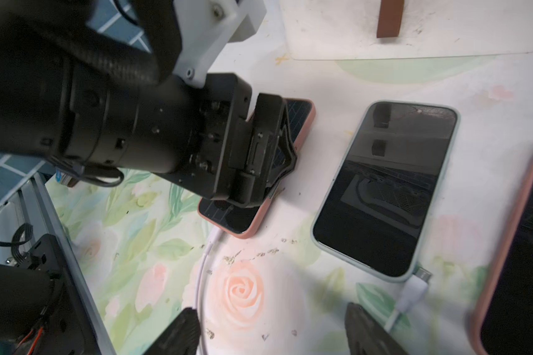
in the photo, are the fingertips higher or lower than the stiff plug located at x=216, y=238 lower
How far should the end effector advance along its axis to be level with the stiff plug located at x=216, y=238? about 10.7 centimeters
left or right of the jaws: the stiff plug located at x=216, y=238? left
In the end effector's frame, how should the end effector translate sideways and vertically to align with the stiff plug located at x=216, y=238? left 5.2 centimeters and down 4.3 centimeters
